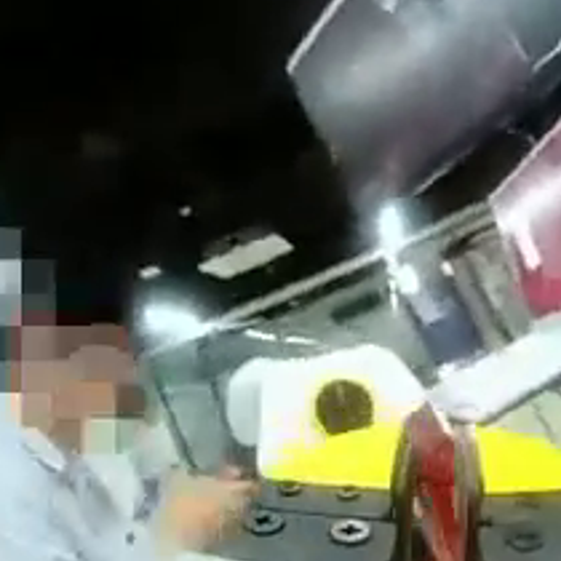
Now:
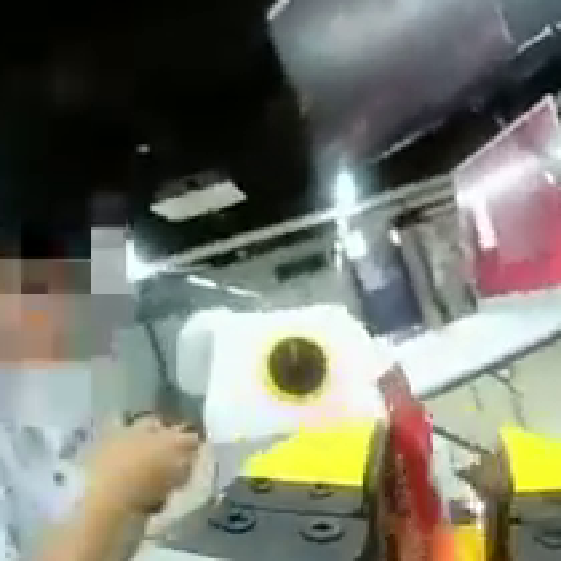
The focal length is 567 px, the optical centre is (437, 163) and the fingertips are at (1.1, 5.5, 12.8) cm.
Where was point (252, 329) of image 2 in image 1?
[297, 376]
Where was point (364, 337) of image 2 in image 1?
[405, 373]
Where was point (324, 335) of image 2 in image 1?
[367, 375]
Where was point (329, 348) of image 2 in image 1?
[373, 388]
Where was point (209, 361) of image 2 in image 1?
[258, 411]
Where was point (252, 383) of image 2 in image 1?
[300, 426]
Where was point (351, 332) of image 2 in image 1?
[392, 369]
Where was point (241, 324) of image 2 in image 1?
[286, 372]
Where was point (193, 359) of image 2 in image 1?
[243, 410]
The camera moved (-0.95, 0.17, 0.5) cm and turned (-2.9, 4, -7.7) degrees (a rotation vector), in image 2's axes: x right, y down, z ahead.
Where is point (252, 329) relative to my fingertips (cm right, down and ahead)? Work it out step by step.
In image 1: (297, 376)
Lens distortion: significant, but it mostly cancels in the depth
With the camera's turn undone = (297, 376) rotated by (2.9, -4, 7.7) degrees = (231, 325)
Parallax in x = 231 - 252 = -21 px
Pixels from centre = 231 - 437 = -206 px
Depth = (focal length * move right - pixels from centre * move ahead) / parallax = (567 * (-0.95) - (-206) * 0.5) / (-21) = (-538.65 - (-103)) / (-21) = -435.65 / (-21) = 20.7 cm
Right of the camera: about -7.3 cm
Down from the camera: about 6.5 cm
From the fingertips = (right, down, depth) - fingertips = (-7.3, 6.5, 20.7) - (1.1, 5.5, 12.8) = (-8.4, 1.0, 7.9) cm
Would the fingertips close on that exact spot? no
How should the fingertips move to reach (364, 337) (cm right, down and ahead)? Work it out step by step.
In image 1: (405, 373)
Lens distortion: small
With the camera's turn undone = (405, 373) rotated by (2.9, -4, 7.7) degrees = (340, 334)
Parallax in x = 340 - 364 = -24 px
Pixels from centre = 340 - 437 = -97 px
Depth = (focal length * move right - pixels from centre * move ahead) / parallax = (567 * (-0.95) - (-97) * 0.5) / (-24) = (-538.65 - (-48.5)) / (-24) = -490.15 / (-24) = 20.4 cm
Right of the camera: about -2.7 cm
Down from the camera: about 6.5 cm
From the fingertips = (right, down, depth) - fingertips = (-2.7, 6.5, 20.4) - (1.1, 5.5, 12.8) = (-3.8, 1.0, 7.6) cm
Would the fingertips close on that exact spot? no
